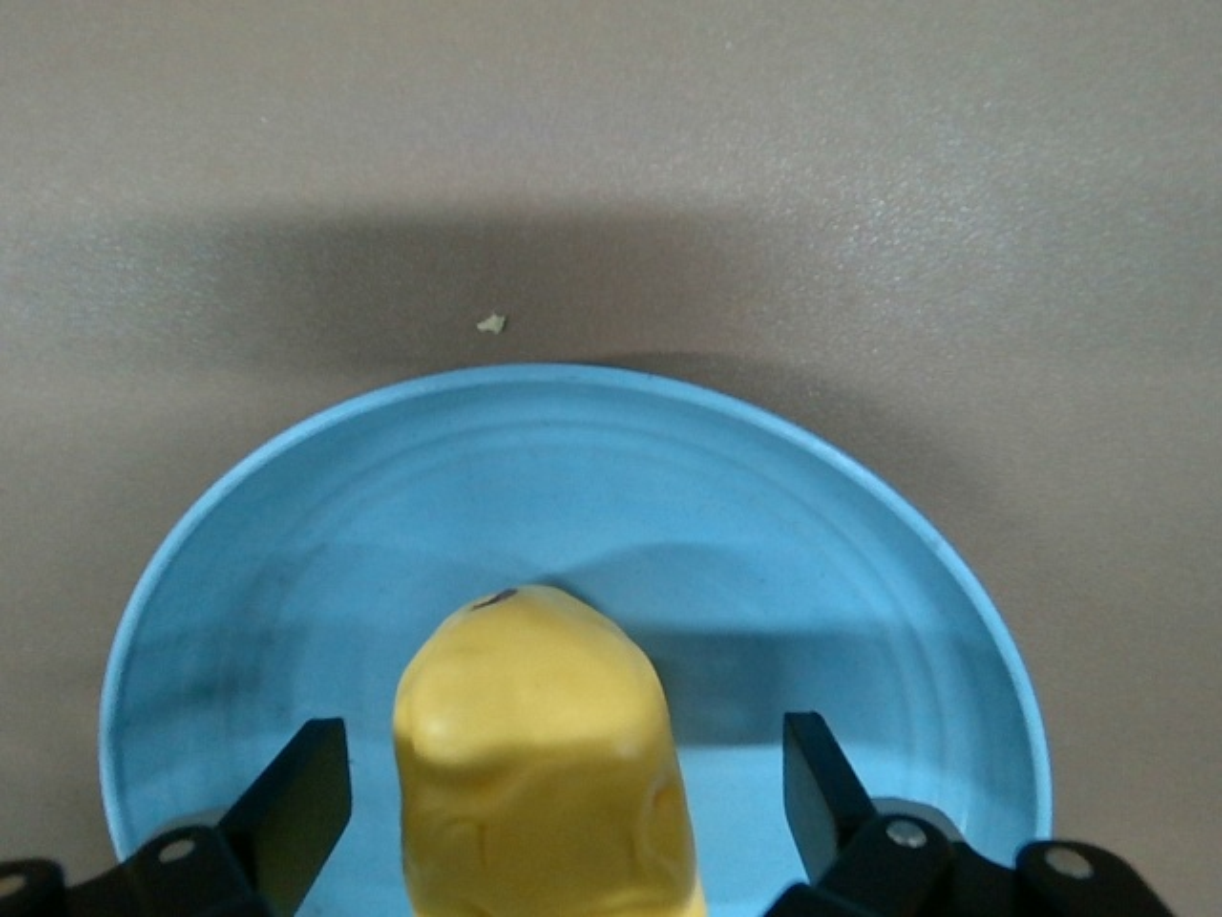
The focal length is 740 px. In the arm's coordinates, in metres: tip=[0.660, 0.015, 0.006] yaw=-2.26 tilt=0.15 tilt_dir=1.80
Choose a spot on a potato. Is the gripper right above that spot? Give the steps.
Potato: at (539, 755)
Spot straight below the gripper: (567, 730)
Error right in the image ≈ -0.002 m
Error up in the image ≈ 0.013 m (measured parallel to the ground, though from here the point appears below the landing spot)
Image right, in the arm's axes = (cos(yaw), sin(yaw)) = (cos(-2.26), sin(-2.26)) = (-0.636, -0.772)
Image up, in the arm's axes = (-sin(yaw), cos(yaw)) = (0.772, -0.636)
Move = error right × image right + error up × image up = -0.002 × (-0.636, -0.772) + 0.013 × (0.772, -0.636) = (0.011, -0.007) m
Goal = tip + move = (0.660, 0.015) + (0.011, -0.007) = (0.671, 0.008) m
Distance to move = √(0.011² + (-0.007)²) = 0.013 m
Lined up (within 0.02 m)? 0.013 < 0.02, so yes
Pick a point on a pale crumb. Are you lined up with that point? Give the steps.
Pale crumb: at (491, 323)
Spot straight below the gripper: (567, 730)
Error right in the image ≈ -0.016 m
Error up in the image ≈ 0.088 m
Image right, in the arm's axes = (cos(yaw), sin(yaw)) = (cos(-2.26), sin(-2.26)) = (-0.636, -0.772)
Image up, in the arm's axes = (-sin(yaw), cos(yaw)) = (0.772, -0.636)
Move = error right × image right + error up × image up = -0.016 × (-0.636, -0.772) + 0.088 × (0.772, -0.636) = (0.078, -0.044) m
Goal = tip + move = (0.660, 0.015) + (0.078, -0.044) = (0.738, -0.029) m
Distance to move = √(0.078² + (-0.044)²) = 0.090 m
Lined up (within 0.02 m)? 0.090 ≥ 0.02, so no
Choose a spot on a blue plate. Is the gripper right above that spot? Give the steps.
Blue plate: at (800, 518)
Spot straight below the gripper: (567, 730)
Error right in the image ≈ 0.049 m
Error up in the image ≈ 0.049 m
Image right, in the arm's axes = (cos(yaw), sin(yaw)) = (cos(-2.26), sin(-2.26)) = (-0.636, -0.772)
Image up, in the arm's axes = (-sin(yaw), cos(yaw)) = (0.772, -0.636)
Move = error right × image right + error up × image up = 0.049 × (-0.636, -0.772) + 0.049 × (0.772, -0.636) = (0.007, -0.069) m
Goal = tip + move = (0.660, 0.015) + (0.007, -0.069) = (0.667, -0.054) m
Distance to move = √(0.007² + (-0.069)²) = 0.069 m
Lined up (within 0.02 m)? 0.069 ≥ 0.02, so no
